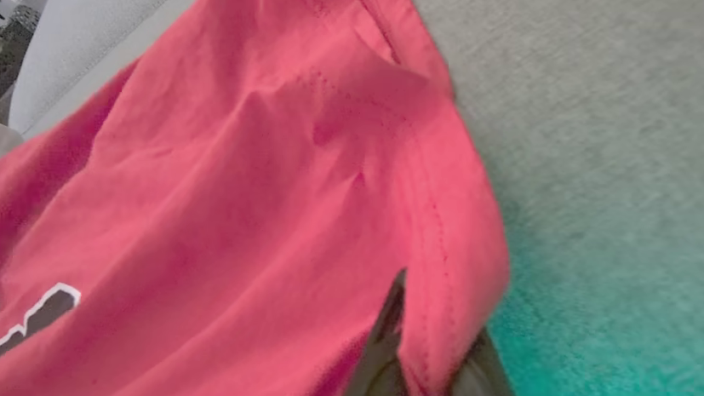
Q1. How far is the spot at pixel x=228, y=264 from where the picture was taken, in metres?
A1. It's 0.15 metres away.

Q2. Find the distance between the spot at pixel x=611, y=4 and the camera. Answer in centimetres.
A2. It's about 11 centimetres away.

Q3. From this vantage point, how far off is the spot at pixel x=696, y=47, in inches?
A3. About 4 inches.

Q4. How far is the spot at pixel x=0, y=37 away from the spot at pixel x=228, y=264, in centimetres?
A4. Straight line: 304 centimetres.

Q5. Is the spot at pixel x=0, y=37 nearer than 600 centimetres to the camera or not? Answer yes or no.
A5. Yes.

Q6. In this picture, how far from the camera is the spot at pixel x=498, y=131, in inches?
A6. Its depth is about 4 inches.

